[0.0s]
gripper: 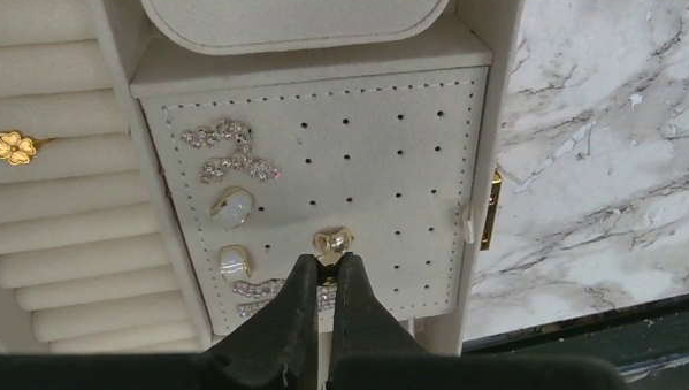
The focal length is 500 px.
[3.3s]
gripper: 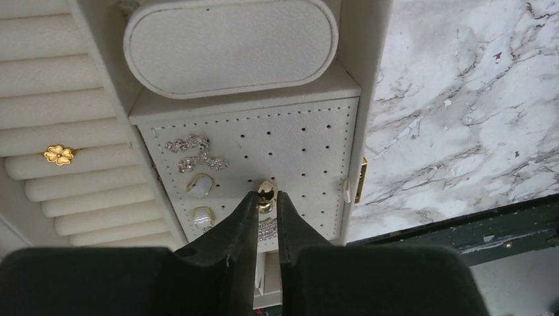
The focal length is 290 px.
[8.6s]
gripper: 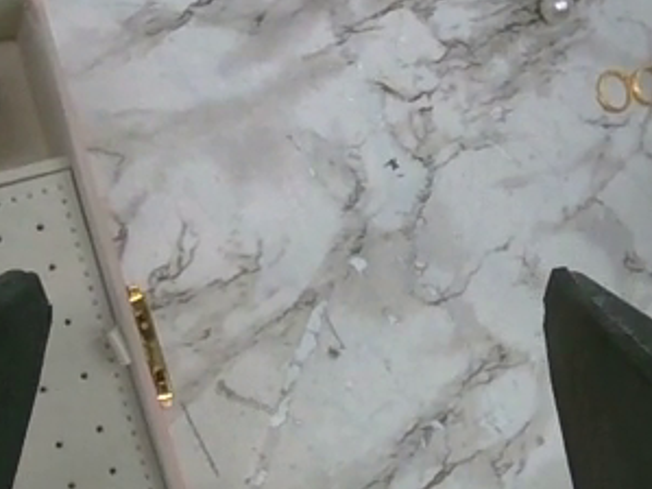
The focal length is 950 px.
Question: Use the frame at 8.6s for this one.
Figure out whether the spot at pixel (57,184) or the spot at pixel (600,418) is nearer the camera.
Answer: The spot at pixel (600,418).

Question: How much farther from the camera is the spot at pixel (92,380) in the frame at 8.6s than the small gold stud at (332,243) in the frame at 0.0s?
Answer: 107 mm.

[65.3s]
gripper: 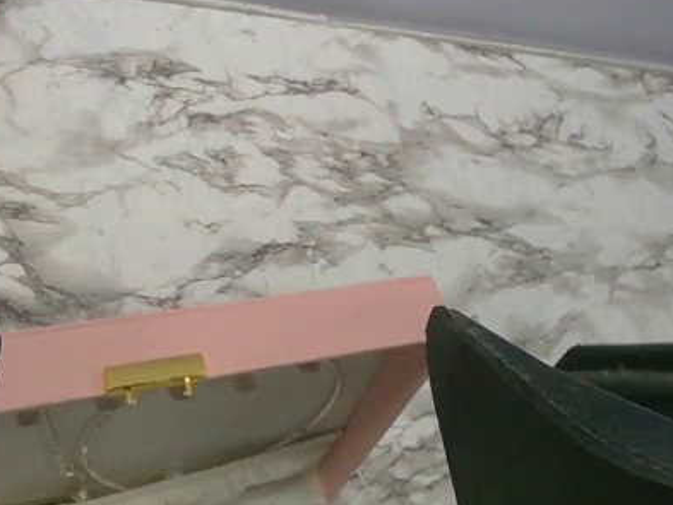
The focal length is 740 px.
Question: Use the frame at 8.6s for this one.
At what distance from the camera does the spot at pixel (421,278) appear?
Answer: 413 mm.

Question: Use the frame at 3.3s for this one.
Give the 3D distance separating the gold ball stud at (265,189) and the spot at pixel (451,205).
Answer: 283 mm.

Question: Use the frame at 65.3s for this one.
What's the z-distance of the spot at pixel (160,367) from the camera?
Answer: 237 mm.

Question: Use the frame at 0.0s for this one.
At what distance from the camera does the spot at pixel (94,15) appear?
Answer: 116 mm.

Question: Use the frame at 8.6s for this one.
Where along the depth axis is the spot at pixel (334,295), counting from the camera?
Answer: 396 mm.

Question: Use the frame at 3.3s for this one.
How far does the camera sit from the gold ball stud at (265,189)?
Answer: 151 mm.

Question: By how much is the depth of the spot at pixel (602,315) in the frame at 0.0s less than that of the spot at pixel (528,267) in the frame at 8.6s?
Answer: 71 mm.

